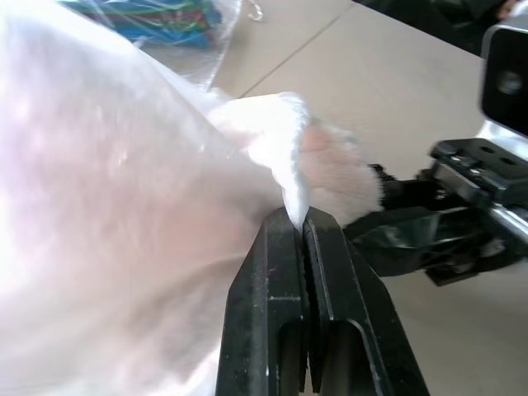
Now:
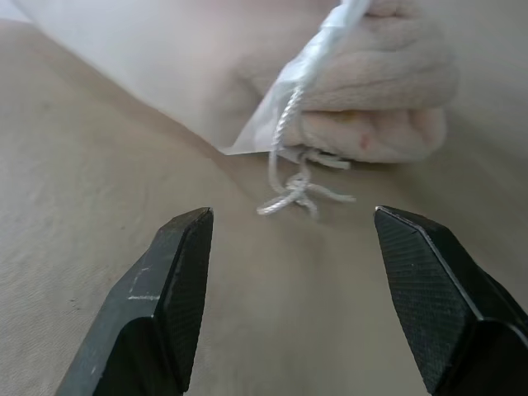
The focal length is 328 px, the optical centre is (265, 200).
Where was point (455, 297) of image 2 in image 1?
on the gripper
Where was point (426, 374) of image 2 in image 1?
on the gripper
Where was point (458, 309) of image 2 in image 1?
on the gripper
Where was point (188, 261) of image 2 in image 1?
on the gripper
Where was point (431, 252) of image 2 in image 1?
on the gripper
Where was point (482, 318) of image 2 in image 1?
on the gripper
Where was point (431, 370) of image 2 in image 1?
on the gripper
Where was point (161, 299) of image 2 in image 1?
on the gripper
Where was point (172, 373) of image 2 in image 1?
on the gripper
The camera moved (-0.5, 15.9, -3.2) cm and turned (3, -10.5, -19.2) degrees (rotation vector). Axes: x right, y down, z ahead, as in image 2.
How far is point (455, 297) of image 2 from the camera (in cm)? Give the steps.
Match in image 1: it moves with the camera, so can't triangulate
Estimated depth ≈ 6.2 cm
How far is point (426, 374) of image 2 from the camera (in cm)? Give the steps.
Match in image 1: it moves with the camera, so can't triangulate
Estimated depth ≈ 7.3 cm
